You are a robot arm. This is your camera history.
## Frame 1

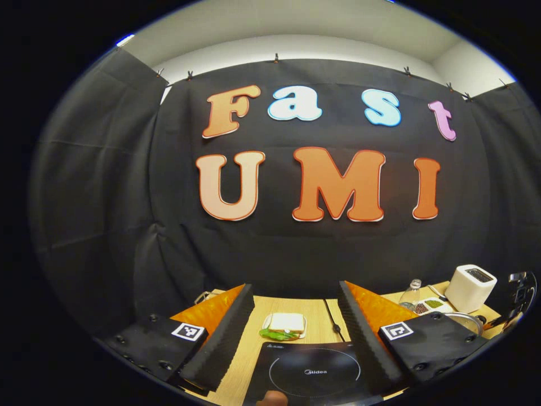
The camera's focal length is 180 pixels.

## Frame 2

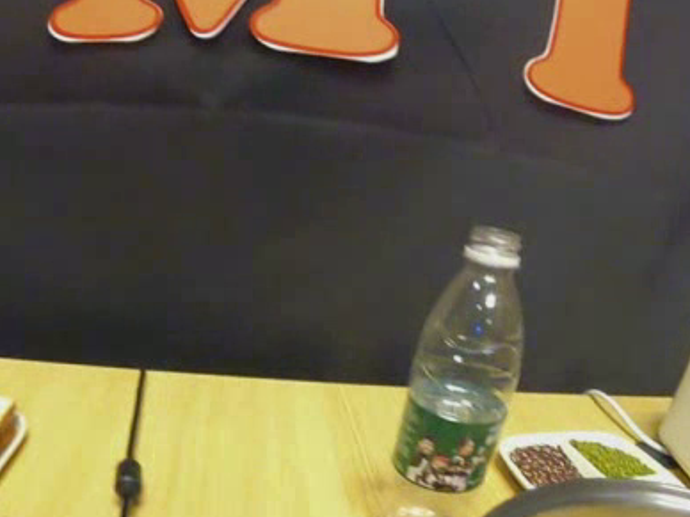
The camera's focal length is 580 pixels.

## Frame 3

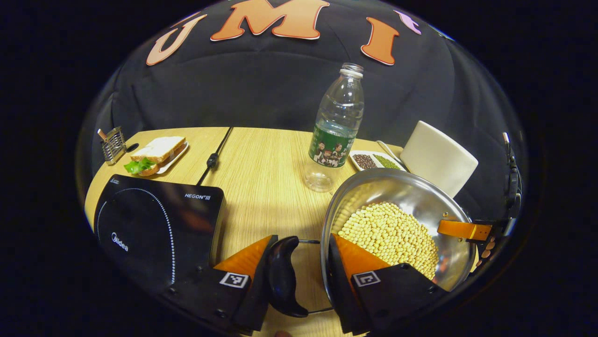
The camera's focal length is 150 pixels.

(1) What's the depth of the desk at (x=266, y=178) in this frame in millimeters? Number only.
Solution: 272
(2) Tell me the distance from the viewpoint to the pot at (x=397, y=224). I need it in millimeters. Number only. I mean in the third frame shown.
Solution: 185
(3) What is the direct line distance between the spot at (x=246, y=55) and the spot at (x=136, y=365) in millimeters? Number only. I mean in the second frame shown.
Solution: 407
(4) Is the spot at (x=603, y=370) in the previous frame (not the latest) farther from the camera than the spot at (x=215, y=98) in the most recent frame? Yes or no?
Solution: Yes.
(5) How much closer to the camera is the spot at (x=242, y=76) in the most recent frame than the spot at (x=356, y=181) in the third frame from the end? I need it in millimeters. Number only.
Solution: 243
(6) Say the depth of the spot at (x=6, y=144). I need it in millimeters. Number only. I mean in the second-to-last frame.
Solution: 513
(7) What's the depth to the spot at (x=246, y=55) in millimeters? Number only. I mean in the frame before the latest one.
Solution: 535
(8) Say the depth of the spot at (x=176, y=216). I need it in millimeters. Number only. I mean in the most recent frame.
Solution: 117
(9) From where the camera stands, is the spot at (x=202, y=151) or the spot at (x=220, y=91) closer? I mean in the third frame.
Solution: spot at (x=202, y=151)
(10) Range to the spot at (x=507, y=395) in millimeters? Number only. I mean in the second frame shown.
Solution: 319
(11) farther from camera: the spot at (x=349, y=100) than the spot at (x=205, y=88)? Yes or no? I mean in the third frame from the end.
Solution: No.
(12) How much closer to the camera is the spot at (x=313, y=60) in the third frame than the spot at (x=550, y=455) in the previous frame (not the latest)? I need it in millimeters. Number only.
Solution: 118
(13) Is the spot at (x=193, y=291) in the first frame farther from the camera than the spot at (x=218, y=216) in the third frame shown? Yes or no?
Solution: Yes.
